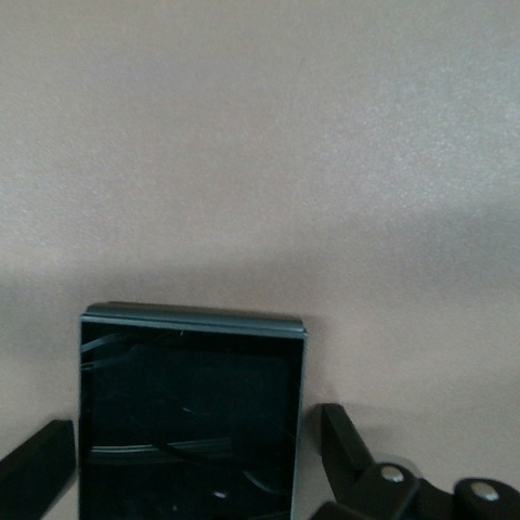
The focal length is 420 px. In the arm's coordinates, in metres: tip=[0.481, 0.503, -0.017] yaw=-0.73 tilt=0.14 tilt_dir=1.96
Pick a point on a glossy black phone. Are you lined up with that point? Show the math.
Glossy black phone: at (190, 423)
Going straight down, the gripper lands at: (196, 414)
Error right in the picture ≈ 0.003 m
Error up in the picture ≈ 0.010 m (as if seen from straight overhead; perspective puts the point's pixel below the landing spot)
Picture right, in the arm's axes = (cos(yaw), sin(yaw)) = (cos(-0.73), sin(-0.73)) = (0.745, -0.667)
Picture up, in the arm's axes = (-sin(yaw), cos(yaw)) = (0.667, 0.745)
Move = error right × picture right + error up × picture up = 0.003 × (0.745, -0.667) + 0.010 × (0.667, 0.745) = (0.009, 0.005) m
Target = tip + move = (0.481, 0.503) + (0.009, 0.005) = (0.490, 0.508) m
Distance to move = √(0.009² + 0.005²) = 0.010 m
Lined up (within 0.02 m)? 0.010 < 0.02, so yes
